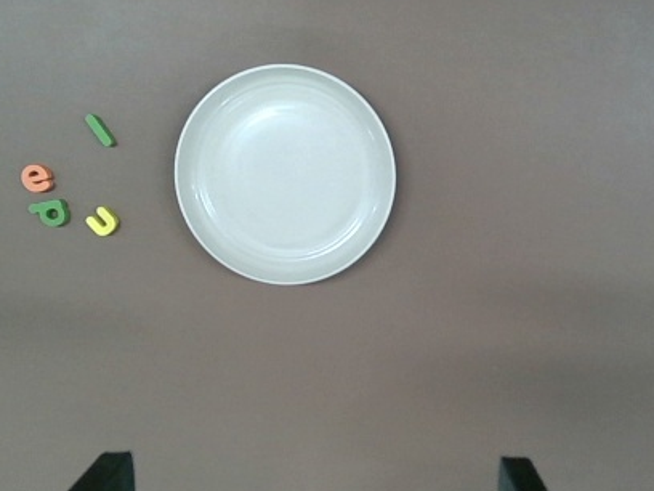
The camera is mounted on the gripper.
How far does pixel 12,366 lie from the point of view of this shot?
I'd say 0.639 metres.
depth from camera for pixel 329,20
Roughly 0.557 metres.
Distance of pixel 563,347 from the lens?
Roughly 0.604 metres from the viewpoint.
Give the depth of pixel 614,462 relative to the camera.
Close to 0.625 metres.
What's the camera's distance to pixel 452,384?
That's 0.617 metres.
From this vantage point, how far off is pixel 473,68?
Around 0.558 metres.
